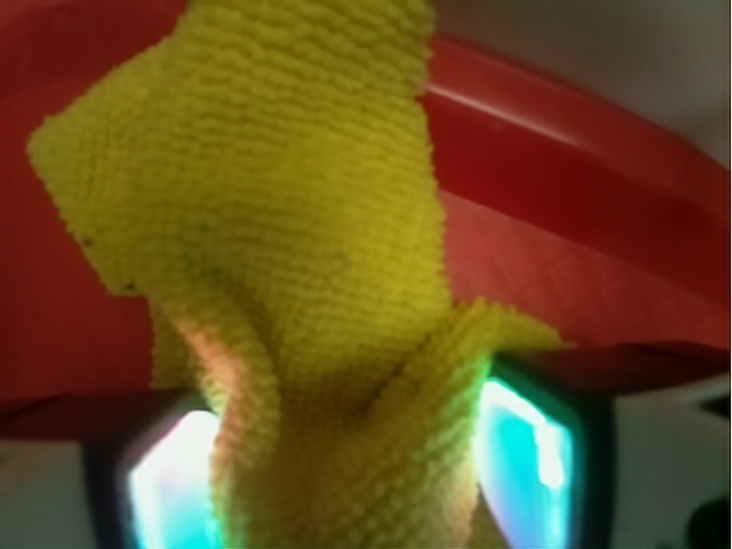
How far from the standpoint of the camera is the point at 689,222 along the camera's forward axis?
67 millimetres

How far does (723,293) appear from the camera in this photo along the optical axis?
0.227 ft

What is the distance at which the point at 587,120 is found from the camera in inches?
2.56

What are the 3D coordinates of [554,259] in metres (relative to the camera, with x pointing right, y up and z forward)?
(0.040, 0.004, 0.072)

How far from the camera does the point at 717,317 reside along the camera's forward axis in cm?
7.0

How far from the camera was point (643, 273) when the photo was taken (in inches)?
2.80

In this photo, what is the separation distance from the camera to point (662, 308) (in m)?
0.072

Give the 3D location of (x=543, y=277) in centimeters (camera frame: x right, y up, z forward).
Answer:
(3.8, 0.1, 7.2)

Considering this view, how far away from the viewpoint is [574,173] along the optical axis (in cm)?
6.7

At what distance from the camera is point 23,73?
0.216ft

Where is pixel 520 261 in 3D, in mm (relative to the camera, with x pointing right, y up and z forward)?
(33, 4, 72)

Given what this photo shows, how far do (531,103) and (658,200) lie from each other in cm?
3.0

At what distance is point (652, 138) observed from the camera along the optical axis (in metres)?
0.065
